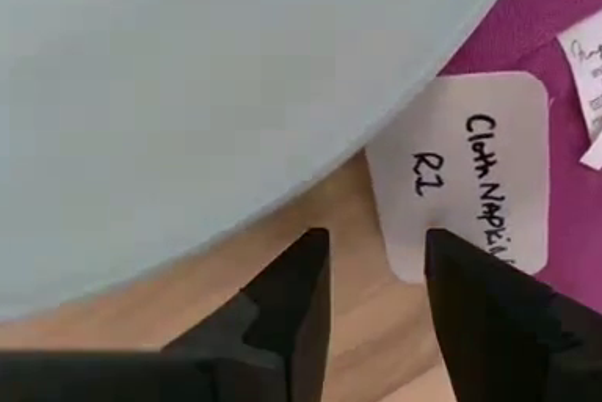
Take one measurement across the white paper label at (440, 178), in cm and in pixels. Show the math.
Real size: about 3.9 cm
Edge pixels: (373, 184), (548, 170)
Apparent size = sqrt((548 - 373)^2 + (184 - 170)^2) = 176 px
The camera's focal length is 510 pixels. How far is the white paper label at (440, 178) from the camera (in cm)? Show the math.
Distance = focal length * real size / apparent size = 510 * 3.9 / 176 = 11.3 cm
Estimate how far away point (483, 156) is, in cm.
10.9
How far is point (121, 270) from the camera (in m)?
0.09
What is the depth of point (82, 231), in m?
0.09
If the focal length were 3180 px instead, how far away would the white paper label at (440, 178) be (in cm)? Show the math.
Distance = focal length * real size / apparent size = 3180 * 3.9 / 176 = 70.5 cm
